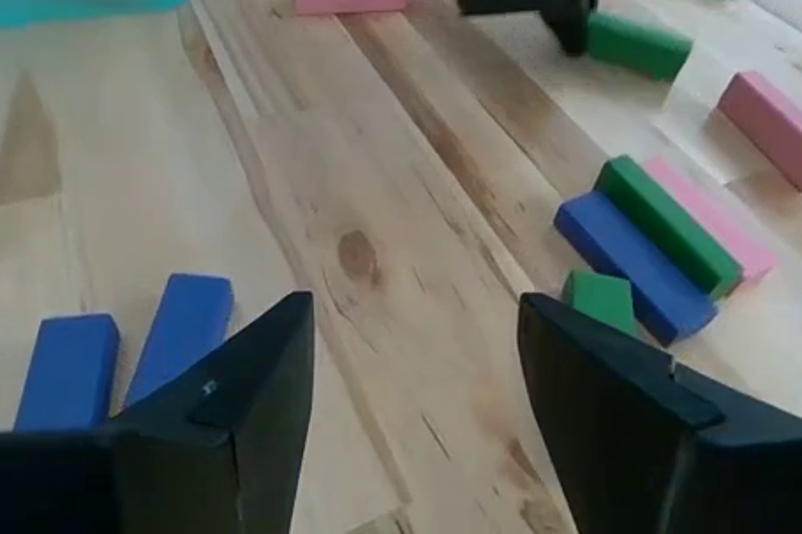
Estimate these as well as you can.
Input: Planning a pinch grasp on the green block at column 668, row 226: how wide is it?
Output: Approximately 19 mm.
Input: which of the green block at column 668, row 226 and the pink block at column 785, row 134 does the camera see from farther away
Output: The pink block is farther.
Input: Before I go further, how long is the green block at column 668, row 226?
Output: I make the green block at column 668, row 226 about 75 mm.
